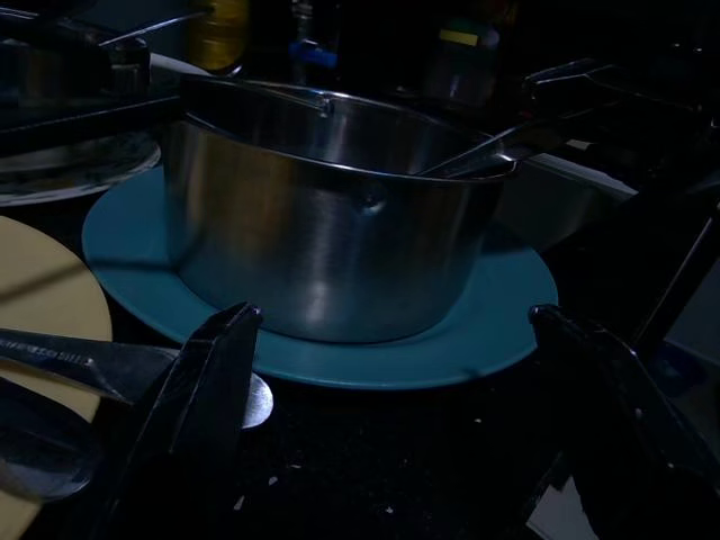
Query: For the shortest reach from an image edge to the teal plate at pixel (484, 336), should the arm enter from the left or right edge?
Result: right
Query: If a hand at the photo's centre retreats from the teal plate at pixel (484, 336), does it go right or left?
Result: left
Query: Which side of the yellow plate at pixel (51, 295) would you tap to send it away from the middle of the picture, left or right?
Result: right
